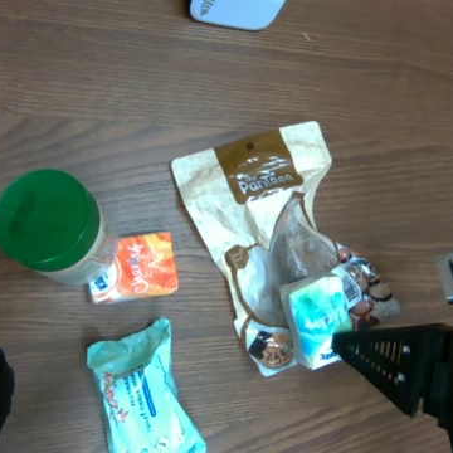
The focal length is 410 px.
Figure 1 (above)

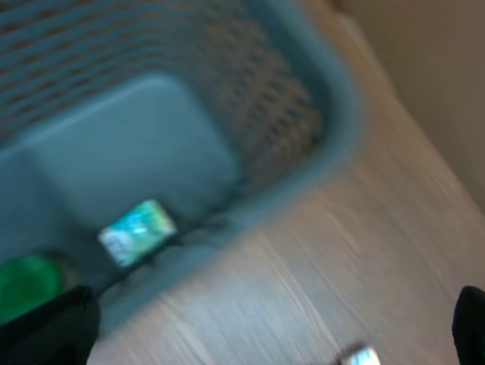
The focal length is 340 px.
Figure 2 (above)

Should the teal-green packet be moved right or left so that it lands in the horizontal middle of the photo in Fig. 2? right
